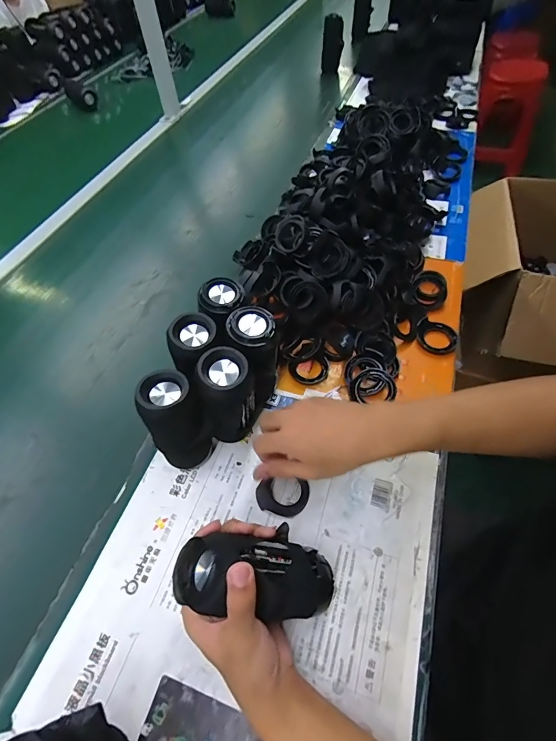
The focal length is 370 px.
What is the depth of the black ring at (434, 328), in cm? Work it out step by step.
Edges: (416, 337), (457, 337)
Physical size ≈ 6.6 cm
Size in pixels = 457 − 416 = 41 px
Distance = focal length × physical size ÷ size in pixels = 370 × 6.6 ÷ 41 = 59.6 cm
